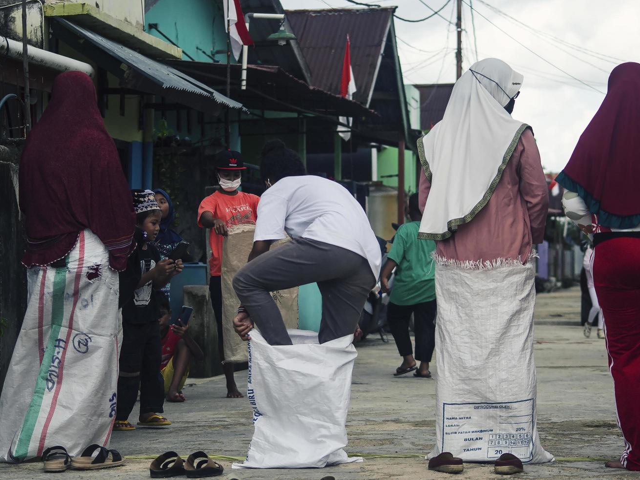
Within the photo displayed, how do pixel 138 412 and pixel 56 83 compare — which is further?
pixel 138 412

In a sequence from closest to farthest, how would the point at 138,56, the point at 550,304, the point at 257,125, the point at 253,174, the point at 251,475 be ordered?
the point at 251,475 → the point at 138,56 → the point at 253,174 → the point at 257,125 → the point at 550,304

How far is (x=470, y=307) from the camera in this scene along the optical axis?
4802 millimetres

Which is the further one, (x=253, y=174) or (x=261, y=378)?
(x=253, y=174)

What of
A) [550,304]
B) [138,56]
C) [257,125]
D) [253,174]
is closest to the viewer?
[138,56]

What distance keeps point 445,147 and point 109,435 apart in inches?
91.6

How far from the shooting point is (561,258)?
5024 cm

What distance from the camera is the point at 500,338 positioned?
475 centimetres

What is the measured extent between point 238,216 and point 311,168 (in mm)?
15855

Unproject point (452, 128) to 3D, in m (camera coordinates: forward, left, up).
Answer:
(4.94, -0.68, 0.57)

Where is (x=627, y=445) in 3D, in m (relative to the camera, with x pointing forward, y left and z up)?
(4.63, -1.46, -0.98)

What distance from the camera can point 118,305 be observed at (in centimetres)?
535

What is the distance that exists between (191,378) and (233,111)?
676 cm

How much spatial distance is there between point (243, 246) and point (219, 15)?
886 centimetres

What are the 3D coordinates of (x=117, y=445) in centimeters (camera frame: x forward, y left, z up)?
(556, 117, -119)

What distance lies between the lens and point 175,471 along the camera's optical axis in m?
4.46

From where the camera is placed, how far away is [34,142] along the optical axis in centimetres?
509

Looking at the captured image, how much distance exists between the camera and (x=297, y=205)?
5018 millimetres

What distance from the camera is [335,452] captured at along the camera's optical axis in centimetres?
474

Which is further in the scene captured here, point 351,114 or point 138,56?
point 351,114

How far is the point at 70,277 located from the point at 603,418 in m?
3.61

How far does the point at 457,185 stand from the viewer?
4859 millimetres

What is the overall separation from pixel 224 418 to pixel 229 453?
4.89 feet
